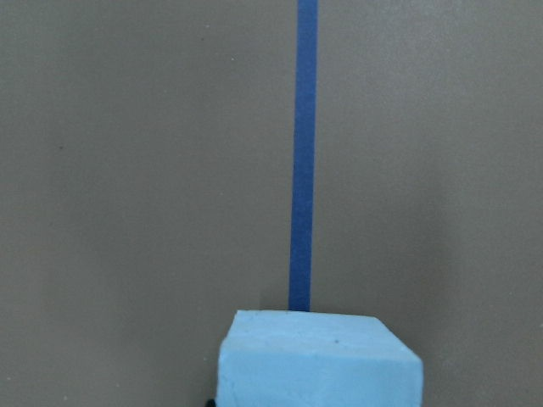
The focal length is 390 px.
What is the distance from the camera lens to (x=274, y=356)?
11.8cm

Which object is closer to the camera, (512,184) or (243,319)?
(243,319)

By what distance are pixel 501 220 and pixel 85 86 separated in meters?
0.209

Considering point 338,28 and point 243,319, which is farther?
point 338,28

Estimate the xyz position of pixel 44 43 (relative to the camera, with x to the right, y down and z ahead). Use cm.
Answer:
(-11.6, -8.1, 19.8)

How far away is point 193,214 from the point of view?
0.187 meters

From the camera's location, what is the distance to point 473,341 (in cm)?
17.4

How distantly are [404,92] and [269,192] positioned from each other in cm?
7.9

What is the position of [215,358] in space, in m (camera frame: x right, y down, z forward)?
(-0.026, 0.073, 0.182)

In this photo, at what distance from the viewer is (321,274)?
0.181 metres

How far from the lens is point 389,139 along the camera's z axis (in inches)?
7.23

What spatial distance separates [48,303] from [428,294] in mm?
179

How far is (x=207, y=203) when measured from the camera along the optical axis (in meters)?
0.187

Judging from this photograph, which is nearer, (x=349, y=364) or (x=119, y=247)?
(x=349, y=364)

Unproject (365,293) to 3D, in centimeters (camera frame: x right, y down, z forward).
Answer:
(4.3, 4.2, 17.9)

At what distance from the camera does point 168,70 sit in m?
0.193

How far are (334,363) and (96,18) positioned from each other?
0.195 metres

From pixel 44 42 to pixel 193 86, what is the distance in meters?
0.082

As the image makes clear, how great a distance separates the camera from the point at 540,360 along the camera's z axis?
172mm

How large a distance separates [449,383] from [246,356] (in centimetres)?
10.8

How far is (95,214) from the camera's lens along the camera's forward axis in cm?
19.0

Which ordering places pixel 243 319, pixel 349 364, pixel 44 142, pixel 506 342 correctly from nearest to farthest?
pixel 349 364 → pixel 243 319 → pixel 506 342 → pixel 44 142

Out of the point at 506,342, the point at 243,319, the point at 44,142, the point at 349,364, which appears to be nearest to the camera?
the point at 349,364
